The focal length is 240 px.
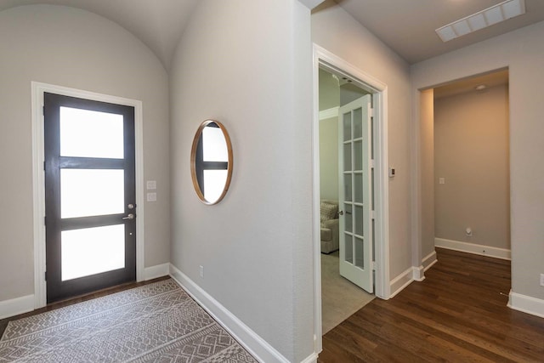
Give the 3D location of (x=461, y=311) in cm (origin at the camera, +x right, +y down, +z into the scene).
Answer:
(187, 129, 234)

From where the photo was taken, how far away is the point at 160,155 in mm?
3301

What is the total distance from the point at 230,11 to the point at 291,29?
88cm

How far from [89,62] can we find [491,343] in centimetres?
484

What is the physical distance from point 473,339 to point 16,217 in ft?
14.3

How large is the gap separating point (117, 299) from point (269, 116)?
8.75ft

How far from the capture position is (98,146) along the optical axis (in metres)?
2.87

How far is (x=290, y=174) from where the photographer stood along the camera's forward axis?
1.53m

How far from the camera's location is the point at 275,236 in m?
1.64

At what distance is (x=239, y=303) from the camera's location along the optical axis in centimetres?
199

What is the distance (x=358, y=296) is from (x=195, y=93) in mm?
2928

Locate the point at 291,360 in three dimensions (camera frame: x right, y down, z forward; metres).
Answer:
(0.13, 1.16, 1.53)

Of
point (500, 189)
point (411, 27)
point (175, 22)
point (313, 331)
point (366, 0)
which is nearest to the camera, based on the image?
point (313, 331)

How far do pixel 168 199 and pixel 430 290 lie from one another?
3.56 meters

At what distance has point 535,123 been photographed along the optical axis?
2.27m

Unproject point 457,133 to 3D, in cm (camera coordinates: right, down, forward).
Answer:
(331, -85, 420)

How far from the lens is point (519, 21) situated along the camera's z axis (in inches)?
87.6

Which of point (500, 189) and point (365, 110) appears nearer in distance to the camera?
point (365, 110)

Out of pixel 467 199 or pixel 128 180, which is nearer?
pixel 128 180

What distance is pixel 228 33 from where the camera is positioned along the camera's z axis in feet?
6.82

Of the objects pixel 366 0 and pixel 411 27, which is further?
pixel 411 27

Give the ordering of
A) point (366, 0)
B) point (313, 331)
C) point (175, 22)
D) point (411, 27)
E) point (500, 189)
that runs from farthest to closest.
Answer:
point (500, 189)
point (175, 22)
point (411, 27)
point (366, 0)
point (313, 331)

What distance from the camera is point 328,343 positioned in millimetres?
1919
